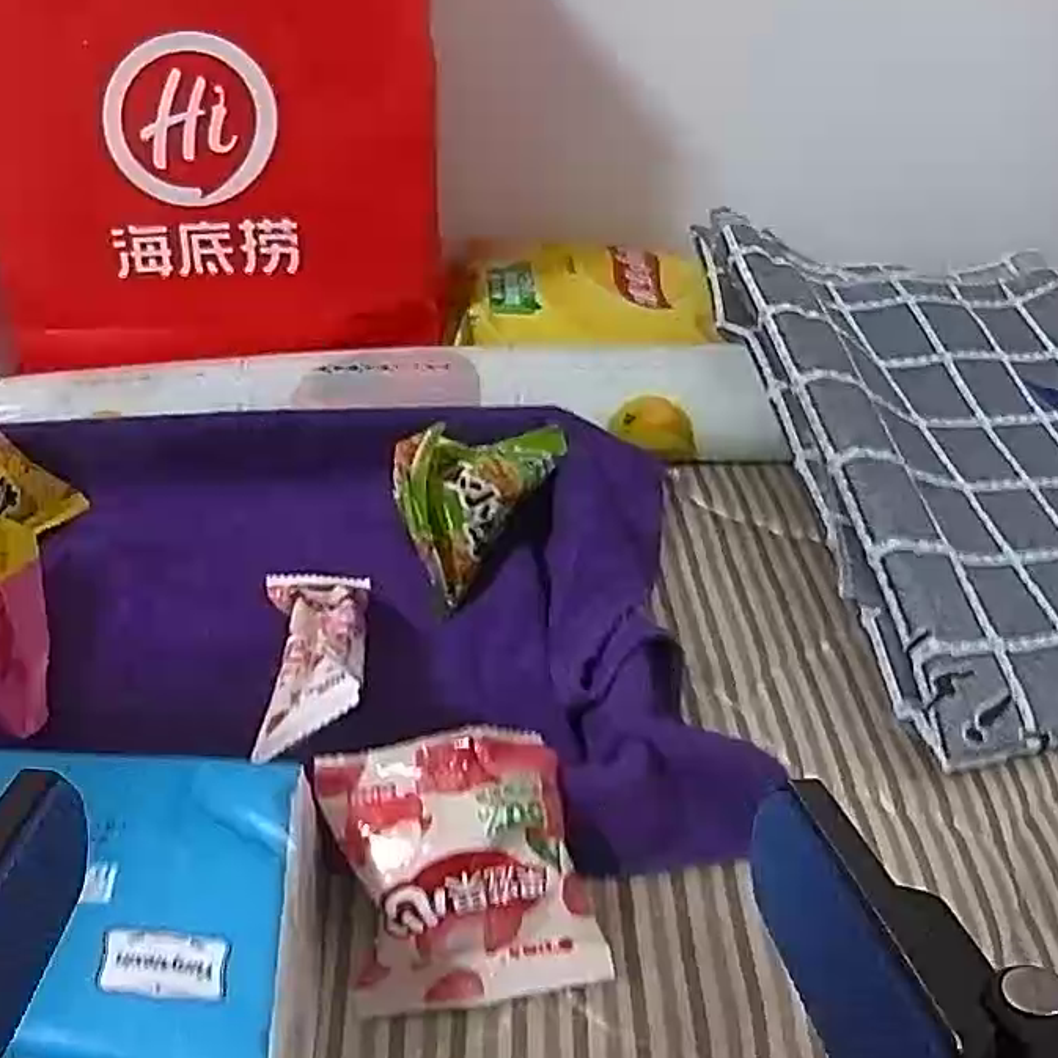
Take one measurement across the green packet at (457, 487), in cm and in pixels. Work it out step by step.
Real size ~ 4.9 cm
Edges: (396, 445), (506, 521)
Size in the image = sqrt((506 - 396)**2 + (521 - 445)**2) = 134 px
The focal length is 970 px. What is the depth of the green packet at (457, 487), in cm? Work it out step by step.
Depth = focal length * real size / size in the image = 970 * 4.9 / 134 = 35.5 cm
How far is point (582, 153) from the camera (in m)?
0.511
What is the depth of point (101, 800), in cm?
21.4
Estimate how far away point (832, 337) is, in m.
0.381
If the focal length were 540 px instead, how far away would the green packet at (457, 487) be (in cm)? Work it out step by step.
Depth = focal length * real size / size in the image = 540 * 4.9 / 134 = 19.7 cm
